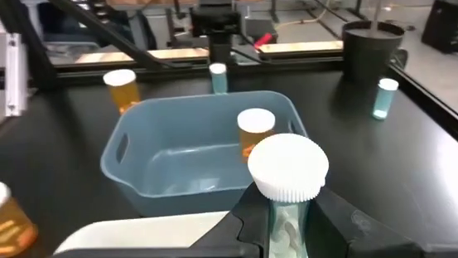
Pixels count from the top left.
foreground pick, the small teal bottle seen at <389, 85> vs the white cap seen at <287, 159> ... white cap
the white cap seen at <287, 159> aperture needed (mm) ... 24
